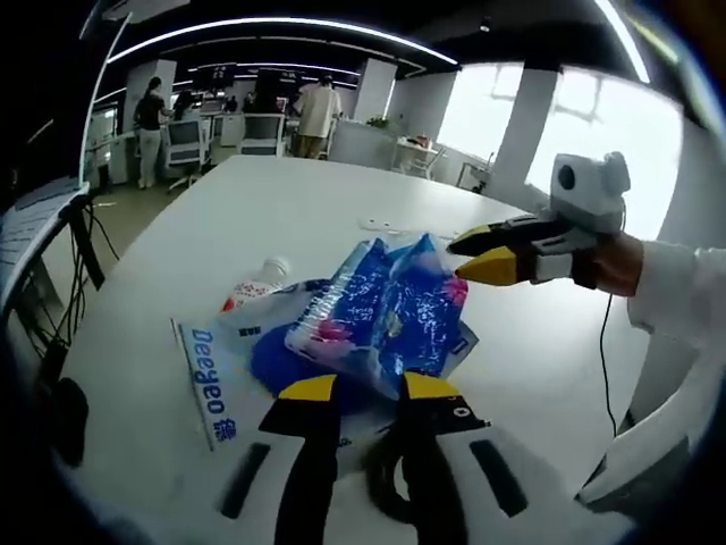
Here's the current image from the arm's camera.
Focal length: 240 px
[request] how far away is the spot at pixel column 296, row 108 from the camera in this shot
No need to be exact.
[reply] 219 centimetres
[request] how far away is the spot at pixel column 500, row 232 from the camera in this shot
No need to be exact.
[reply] 21 centimetres
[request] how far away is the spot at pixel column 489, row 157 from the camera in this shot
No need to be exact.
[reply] 284 centimetres
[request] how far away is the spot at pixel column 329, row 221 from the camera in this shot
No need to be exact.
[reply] 47 centimetres
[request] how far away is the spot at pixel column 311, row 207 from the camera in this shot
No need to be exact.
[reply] 51 centimetres
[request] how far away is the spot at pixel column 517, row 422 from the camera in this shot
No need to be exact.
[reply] 19 centimetres
